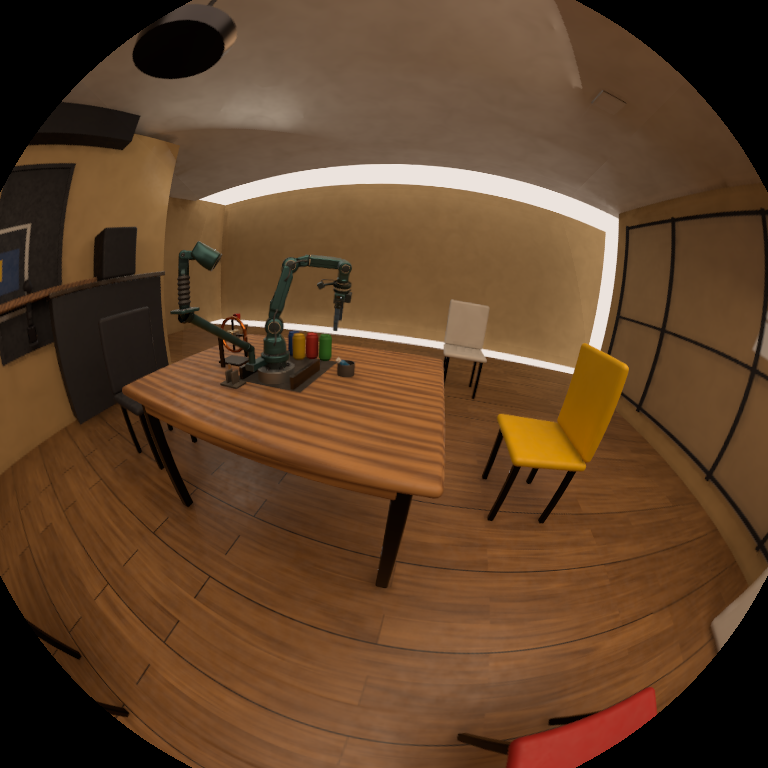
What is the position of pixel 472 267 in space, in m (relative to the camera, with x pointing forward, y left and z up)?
(4.522, -1.737, 2.287)

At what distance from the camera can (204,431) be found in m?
0.605

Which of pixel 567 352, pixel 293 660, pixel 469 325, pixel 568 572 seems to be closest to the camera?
pixel 293 660

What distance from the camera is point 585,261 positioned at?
12.613 ft

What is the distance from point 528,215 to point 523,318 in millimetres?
2186

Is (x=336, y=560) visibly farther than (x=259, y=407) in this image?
Yes

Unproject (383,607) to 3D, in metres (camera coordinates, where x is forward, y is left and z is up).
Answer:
(0.770, 0.002, -0.903)

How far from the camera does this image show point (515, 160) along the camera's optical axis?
2.251m

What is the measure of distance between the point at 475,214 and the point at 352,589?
5637mm

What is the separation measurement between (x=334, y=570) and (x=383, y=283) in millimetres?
5001

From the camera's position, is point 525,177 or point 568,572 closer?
point 568,572

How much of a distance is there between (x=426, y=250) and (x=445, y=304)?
1158 millimetres

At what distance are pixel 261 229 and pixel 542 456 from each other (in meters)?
6.783

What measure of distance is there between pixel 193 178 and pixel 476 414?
5.989 m

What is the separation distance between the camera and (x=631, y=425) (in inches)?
92.46

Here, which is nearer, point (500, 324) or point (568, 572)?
point (568, 572)

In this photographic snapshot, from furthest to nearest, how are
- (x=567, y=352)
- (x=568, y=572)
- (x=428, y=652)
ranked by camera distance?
(x=567, y=352) → (x=568, y=572) → (x=428, y=652)

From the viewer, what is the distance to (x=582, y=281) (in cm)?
402.5

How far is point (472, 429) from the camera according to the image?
84.29 inches

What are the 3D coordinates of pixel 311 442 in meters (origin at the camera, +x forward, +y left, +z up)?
(0.612, 0.180, -0.145)

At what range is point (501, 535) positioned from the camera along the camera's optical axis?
3.693ft

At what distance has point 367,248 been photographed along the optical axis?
4.789m

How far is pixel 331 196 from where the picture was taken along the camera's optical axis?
4.460 m
